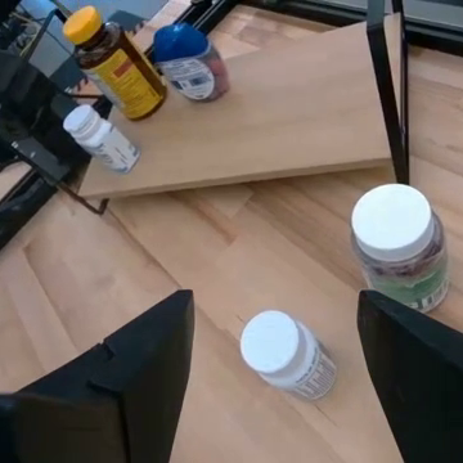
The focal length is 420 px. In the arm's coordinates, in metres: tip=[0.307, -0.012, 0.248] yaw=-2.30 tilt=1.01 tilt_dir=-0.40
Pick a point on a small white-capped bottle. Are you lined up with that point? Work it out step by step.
Small white-capped bottle: pixel (283, 351)
Going straight down, the gripper lands at: (417, 432)
Offset right in the picture: about -0.064 m
Offset up in the picture: about 0.042 m
Picture right, in the arm's axes = (cos(yaw), sin(yaw)) = (cos(-2.30), sin(-2.30)) = (-0.666, -0.746)
Picture up, in the arm's axes = (-sin(yaw), cos(yaw)) = (0.746, -0.666)
Move = offset right * picture right + offset up * picture up = -0.064 * (-0.666, -0.746) + 0.042 * (0.746, -0.666) = (0.074, 0.020) m
New position = tip + move = (0.307, -0.012) + (0.074, 0.020) = (0.381, 0.008) m
Length of the move = sqrt(0.074^2 + 0.020^2) = 0.077 m
Lined up (within 0.02 m)? 0.077 >= 0.02, so no
